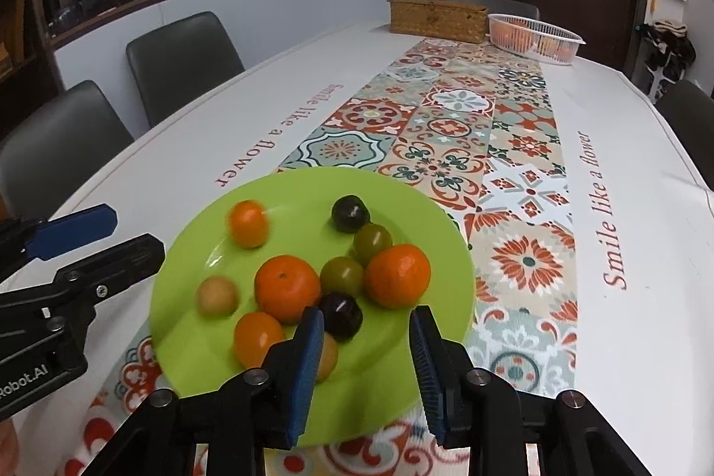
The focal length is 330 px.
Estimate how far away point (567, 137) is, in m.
0.364
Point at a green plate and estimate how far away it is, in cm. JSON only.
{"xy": [372, 387], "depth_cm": 15.5}
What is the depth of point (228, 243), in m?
0.239
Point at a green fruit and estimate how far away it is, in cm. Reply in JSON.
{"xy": [342, 274], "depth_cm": 19.3}
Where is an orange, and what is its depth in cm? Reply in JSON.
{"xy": [398, 272], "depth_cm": 17.9}
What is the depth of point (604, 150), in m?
0.343
